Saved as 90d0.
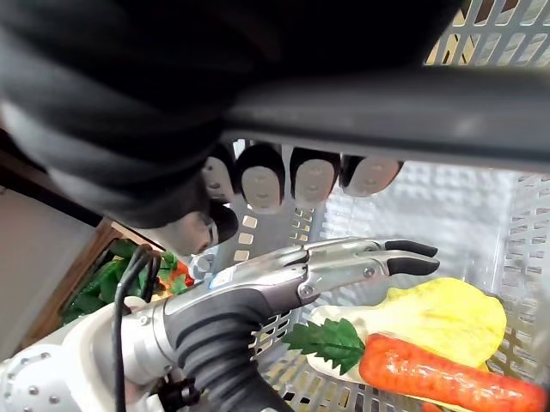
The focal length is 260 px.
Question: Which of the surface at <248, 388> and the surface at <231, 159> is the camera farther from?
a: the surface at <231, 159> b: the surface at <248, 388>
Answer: b

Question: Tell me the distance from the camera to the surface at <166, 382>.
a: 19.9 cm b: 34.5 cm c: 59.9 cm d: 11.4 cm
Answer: a

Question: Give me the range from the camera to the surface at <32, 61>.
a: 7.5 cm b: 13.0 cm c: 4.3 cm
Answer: c

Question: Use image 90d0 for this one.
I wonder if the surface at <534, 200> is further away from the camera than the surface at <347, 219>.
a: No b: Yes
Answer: a

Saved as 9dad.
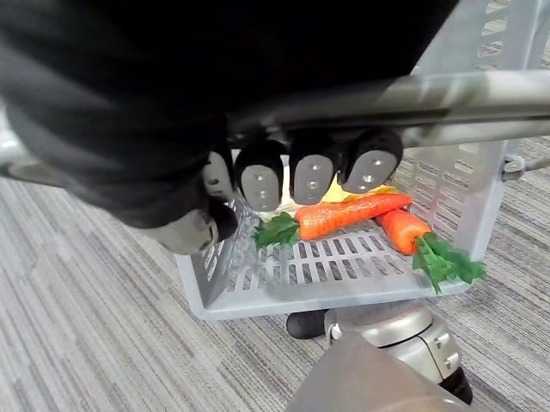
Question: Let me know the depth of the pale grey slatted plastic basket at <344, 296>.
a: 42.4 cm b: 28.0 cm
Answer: b

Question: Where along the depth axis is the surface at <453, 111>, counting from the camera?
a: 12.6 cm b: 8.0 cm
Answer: b

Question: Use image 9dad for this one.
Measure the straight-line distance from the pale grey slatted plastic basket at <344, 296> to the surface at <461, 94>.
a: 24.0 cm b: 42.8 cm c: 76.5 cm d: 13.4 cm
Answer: a

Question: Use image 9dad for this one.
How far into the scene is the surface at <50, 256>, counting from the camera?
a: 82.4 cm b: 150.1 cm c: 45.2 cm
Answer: a

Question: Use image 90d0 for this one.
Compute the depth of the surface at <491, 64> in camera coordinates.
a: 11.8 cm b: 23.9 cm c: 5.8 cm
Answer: b

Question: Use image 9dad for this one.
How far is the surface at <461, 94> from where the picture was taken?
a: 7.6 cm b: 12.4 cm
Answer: a

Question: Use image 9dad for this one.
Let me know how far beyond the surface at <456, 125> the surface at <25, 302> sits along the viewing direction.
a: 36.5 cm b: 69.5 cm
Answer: b

